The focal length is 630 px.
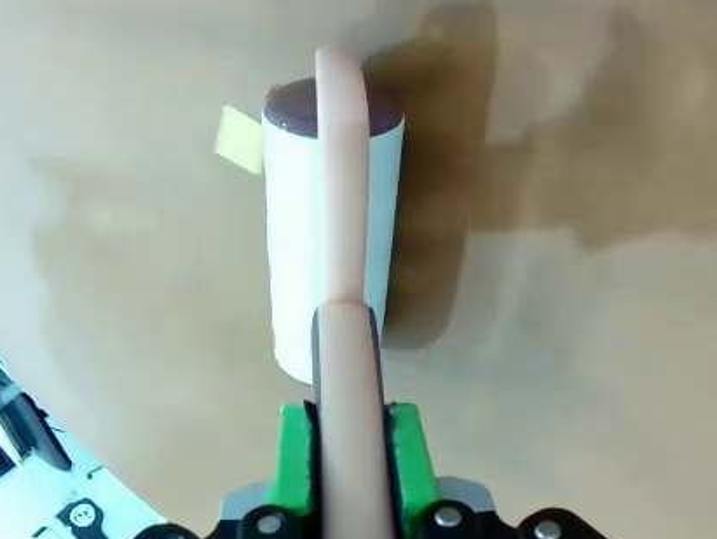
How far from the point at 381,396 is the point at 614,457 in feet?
0.357

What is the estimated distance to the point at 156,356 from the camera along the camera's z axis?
39.9 centimetres

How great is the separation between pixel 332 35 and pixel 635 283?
12.2 centimetres

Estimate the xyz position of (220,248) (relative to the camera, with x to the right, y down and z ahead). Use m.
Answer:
(-0.064, -0.010, 0.292)

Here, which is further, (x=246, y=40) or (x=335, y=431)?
(x=246, y=40)

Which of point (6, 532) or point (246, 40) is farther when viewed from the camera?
point (6, 532)

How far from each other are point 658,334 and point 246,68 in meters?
0.169

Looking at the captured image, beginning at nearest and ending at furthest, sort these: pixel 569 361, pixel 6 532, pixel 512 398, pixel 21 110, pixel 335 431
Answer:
pixel 335 431
pixel 569 361
pixel 512 398
pixel 21 110
pixel 6 532

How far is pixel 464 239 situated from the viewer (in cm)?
20.3

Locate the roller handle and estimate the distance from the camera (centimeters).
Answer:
(358,398), 14.4 centimeters

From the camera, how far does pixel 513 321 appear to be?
0.675 ft

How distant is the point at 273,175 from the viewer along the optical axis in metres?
0.174

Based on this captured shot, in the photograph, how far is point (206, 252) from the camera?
301 mm

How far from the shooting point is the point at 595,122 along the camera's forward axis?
15.8 centimetres

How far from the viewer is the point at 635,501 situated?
0.206 metres

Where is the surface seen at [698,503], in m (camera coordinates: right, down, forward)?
(0.119, 0.080, 0.188)

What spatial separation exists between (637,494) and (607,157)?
12.5 cm

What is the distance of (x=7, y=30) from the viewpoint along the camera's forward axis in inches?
13.03
